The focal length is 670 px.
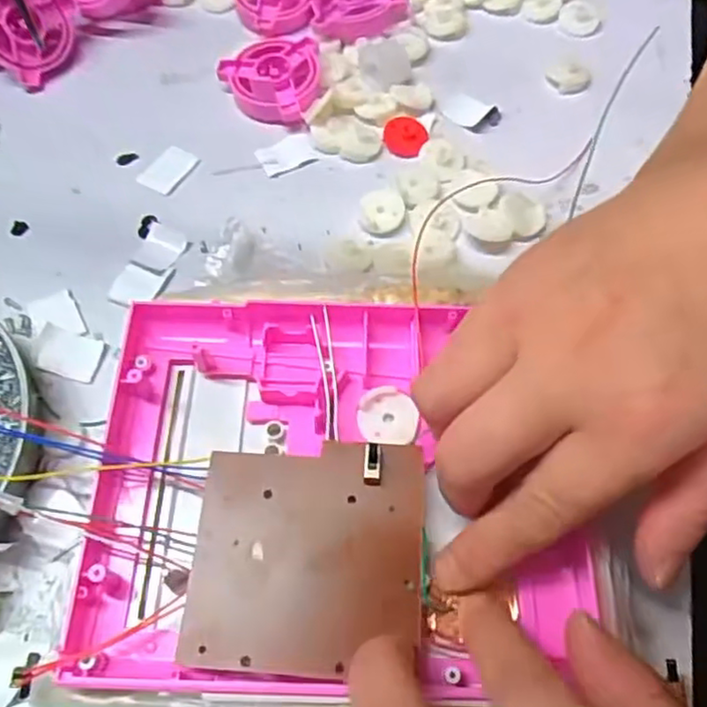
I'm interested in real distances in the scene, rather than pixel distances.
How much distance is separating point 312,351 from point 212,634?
4.13 inches

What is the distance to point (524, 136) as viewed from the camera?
355 millimetres

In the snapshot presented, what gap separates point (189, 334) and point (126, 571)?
0.291ft

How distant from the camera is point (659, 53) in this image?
0.381 metres

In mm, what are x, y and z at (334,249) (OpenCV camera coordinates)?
(-9, -50, 319)

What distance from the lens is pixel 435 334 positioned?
261 millimetres

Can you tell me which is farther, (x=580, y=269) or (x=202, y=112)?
(x=202, y=112)

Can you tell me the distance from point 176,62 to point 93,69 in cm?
4.8

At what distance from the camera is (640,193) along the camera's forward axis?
20.3 centimetres

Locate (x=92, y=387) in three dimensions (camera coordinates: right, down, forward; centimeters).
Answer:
(-11.3, 1.5, 29.0)

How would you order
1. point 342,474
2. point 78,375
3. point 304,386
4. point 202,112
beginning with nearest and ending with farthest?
1. point 342,474
2. point 304,386
3. point 78,375
4. point 202,112

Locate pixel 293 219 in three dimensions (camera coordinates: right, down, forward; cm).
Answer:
(-2.9, -6.6, 33.1)

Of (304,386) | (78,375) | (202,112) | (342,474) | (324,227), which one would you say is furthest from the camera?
(202,112)

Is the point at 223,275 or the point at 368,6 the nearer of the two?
the point at 223,275

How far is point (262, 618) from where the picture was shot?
8.13 inches

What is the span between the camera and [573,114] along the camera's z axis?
1.179ft

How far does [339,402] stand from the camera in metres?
0.252

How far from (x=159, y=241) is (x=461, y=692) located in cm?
23.3

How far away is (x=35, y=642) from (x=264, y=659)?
0.324ft

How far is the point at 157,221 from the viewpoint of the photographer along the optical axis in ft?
1.083

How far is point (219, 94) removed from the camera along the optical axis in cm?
37.3

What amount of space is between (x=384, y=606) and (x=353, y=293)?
0.376 ft

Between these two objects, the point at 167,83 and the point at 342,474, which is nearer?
the point at 342,474
